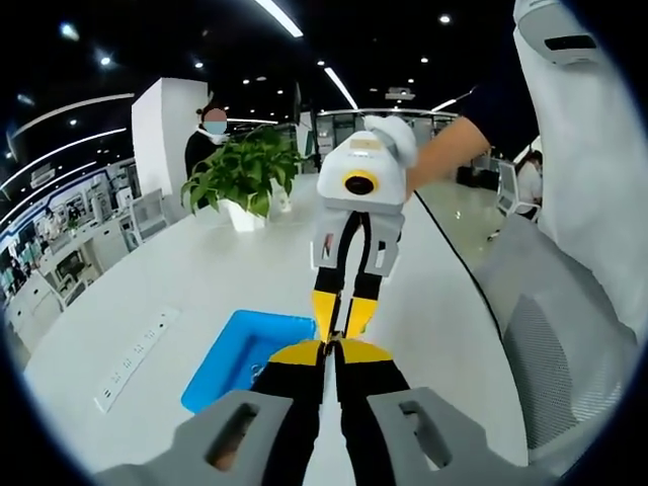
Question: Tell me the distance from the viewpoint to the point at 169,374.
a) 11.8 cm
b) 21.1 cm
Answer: b

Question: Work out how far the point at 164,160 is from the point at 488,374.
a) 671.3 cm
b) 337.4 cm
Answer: b

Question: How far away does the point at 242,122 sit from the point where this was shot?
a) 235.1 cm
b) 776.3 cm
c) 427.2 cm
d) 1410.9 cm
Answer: c

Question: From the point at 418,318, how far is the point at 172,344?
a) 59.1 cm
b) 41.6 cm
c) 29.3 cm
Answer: b

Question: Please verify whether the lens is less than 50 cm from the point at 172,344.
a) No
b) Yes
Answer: b

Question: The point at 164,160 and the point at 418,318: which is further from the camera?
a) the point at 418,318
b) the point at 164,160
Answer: b

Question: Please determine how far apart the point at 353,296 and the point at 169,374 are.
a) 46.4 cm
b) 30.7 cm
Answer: b

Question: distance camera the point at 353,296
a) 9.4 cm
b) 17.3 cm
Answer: b

